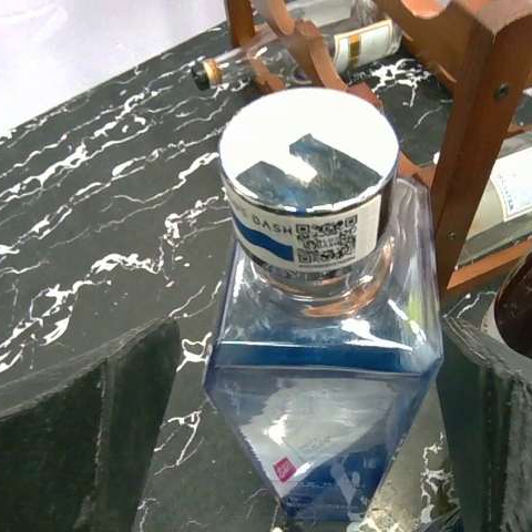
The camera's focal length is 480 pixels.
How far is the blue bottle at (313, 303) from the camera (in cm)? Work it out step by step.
True size ≈ 5.1 cm
Edges: (224, 298), (437, 312)
Size in pixels = √((437 − 224)² + (312 − 298)²) = 213 px
Distance = focal length × true size / size in pixels = 480 × 5.1 / 213 = 11.5 cm
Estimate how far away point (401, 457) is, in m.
0.354
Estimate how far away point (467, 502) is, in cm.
11.9
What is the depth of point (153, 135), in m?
0.546
